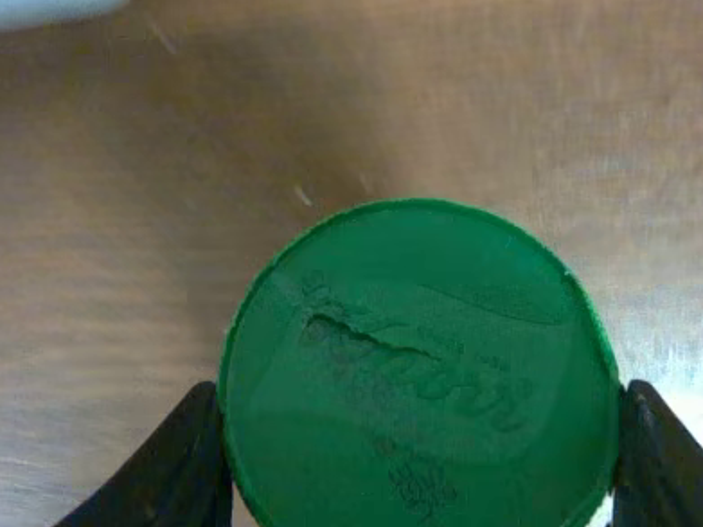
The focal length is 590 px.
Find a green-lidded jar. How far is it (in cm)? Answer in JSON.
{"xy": [419, 387], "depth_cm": 8.8}
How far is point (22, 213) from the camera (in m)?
0.167
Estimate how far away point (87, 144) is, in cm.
16.7
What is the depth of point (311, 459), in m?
0.085
